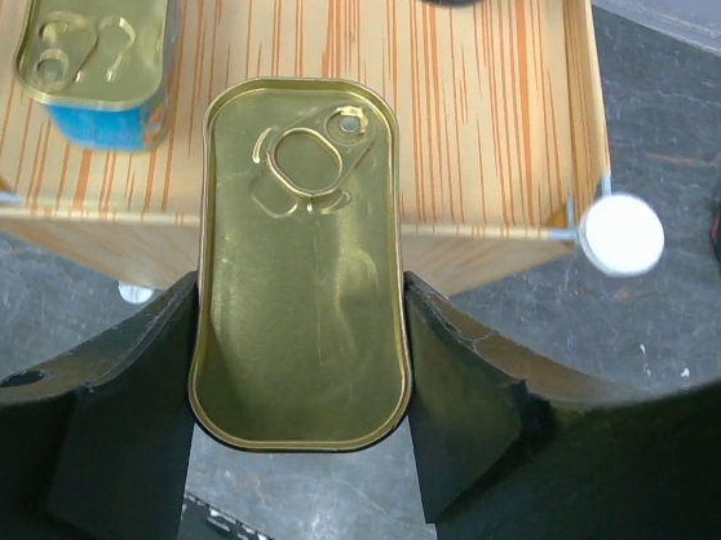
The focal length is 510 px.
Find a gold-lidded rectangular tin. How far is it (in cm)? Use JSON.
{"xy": [303, 364], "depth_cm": 12.0}
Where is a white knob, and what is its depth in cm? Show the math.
Position in the image: (622, 230)
Edge pixels: (579, 235), (663, 235)
Apparent size = 663 - 579 = 84 px
Real size ≈ 3.7 cm
Depth = focal length × real size / apparent size = 510 × 3.7 / 84 = 22.5 cm
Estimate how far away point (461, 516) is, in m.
0.087
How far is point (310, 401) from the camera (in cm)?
11.7
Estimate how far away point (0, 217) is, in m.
0.226
